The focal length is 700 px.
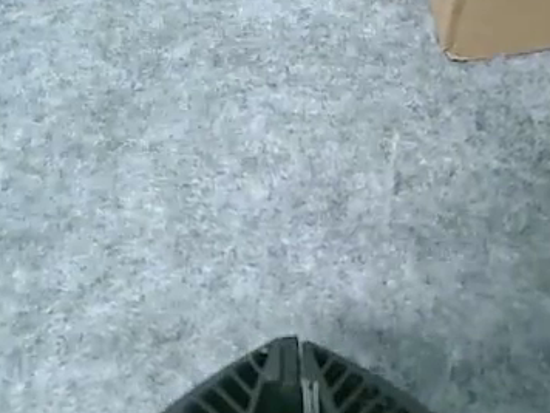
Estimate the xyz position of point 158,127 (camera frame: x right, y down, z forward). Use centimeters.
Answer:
(-3.1, -2.1, 19.1)

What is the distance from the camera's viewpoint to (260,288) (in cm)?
17.1

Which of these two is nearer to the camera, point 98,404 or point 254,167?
point 98,404

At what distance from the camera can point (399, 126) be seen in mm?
187

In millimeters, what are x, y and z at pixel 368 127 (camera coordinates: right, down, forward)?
(25, -21, 188)

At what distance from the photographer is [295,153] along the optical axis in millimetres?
186

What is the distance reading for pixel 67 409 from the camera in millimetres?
162

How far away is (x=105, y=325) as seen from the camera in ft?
0.556

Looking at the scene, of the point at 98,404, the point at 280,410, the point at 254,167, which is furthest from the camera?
the point at 254,167

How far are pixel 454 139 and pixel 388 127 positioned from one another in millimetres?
18

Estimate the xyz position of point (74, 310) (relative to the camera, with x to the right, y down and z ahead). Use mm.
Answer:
(-48, 25, 172)

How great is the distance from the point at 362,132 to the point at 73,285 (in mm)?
83

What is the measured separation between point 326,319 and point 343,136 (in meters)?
0.051

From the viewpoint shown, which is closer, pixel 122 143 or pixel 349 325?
pixel 349 325

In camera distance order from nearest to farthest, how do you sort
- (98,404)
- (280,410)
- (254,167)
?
1. (280,410)
2. (98,404)
3. (254,167)

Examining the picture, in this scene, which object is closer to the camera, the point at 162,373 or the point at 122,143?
the point at 162,373

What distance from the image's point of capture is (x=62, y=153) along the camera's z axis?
18.9cm

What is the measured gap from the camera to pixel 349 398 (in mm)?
109

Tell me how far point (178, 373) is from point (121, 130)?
0.068m

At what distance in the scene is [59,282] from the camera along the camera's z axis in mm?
175

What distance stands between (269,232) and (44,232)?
56 millimetres

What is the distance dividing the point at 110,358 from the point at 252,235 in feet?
0.145

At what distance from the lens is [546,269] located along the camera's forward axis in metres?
0.168
